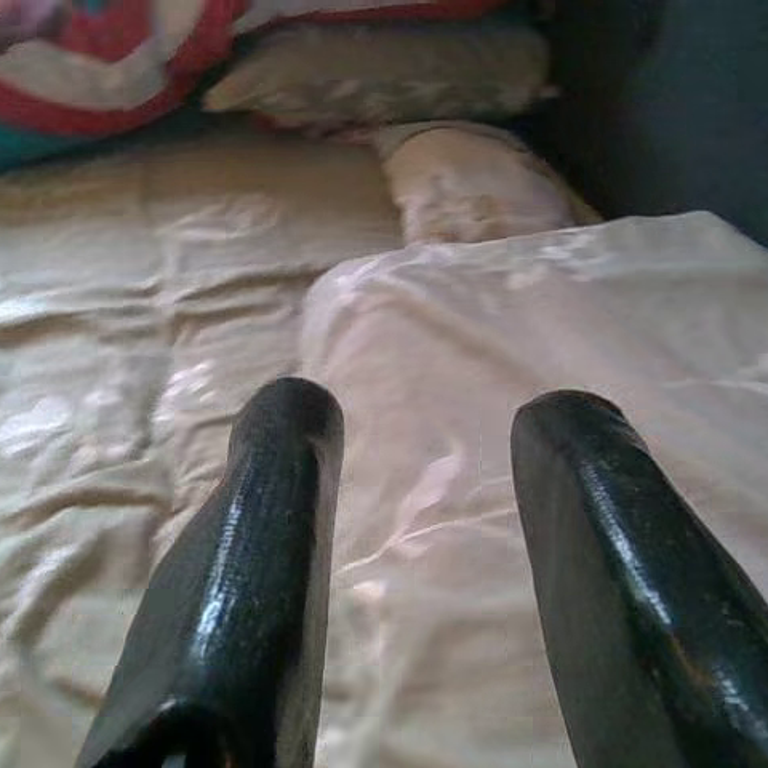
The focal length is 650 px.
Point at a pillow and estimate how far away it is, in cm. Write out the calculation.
Pixel: (309, 76)
Edges: (223, 79), (546, 69)
Size in pixels = √((546 - 223)² + (79 - 69)²) = 323 px
Real size ≈ 40.9 cm
Depth = focal length · real size / size in pixels = 650 · 40.9 / 323 = 82.3 cm
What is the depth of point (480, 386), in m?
0.390
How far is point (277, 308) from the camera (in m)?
0.637
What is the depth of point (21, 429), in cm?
52.7
